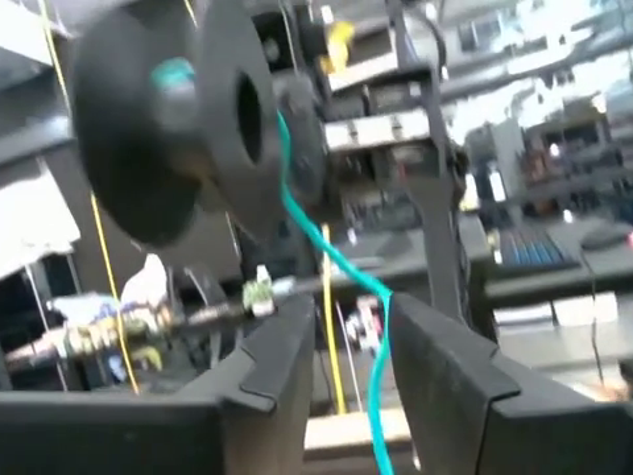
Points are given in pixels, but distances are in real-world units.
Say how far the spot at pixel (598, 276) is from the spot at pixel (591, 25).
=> about 3.34 metres
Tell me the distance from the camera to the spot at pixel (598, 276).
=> about 0.81 metres
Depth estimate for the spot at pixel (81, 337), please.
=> about 2.12 metres
